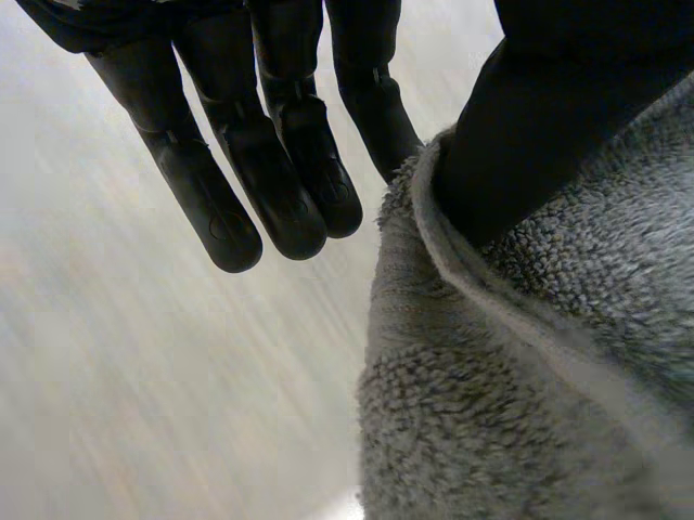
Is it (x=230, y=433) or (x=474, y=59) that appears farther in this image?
(x=474, y=59)

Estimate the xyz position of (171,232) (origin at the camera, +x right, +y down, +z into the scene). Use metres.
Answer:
(-0.213, -0.038, 0.513)

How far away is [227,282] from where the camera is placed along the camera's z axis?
0.52 metres

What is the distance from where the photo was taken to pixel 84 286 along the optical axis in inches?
18.79

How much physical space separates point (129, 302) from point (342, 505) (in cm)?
34.4

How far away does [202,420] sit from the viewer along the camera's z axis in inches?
18.96

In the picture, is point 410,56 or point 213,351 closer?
point 213,351

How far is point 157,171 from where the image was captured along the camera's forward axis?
0.52 meters

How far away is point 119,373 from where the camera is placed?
0.47 m

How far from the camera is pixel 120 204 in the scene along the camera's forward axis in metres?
0.50

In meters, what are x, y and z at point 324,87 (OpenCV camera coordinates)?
(-0.033, -0.252, 0.606)

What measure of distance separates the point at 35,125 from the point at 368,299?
1.482 ft

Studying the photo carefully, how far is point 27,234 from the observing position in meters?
0.47

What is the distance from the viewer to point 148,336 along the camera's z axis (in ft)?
1.59

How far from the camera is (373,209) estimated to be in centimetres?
59.0

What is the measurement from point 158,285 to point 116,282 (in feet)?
0.15

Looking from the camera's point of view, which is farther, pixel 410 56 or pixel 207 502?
pixel 410 56

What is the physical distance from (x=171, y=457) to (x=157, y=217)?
0.28 m

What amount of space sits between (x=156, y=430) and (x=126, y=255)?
0.20m

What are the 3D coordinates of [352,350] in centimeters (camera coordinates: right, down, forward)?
(0.6, 11.1, 54.2)

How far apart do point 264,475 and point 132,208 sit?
0.35 metres
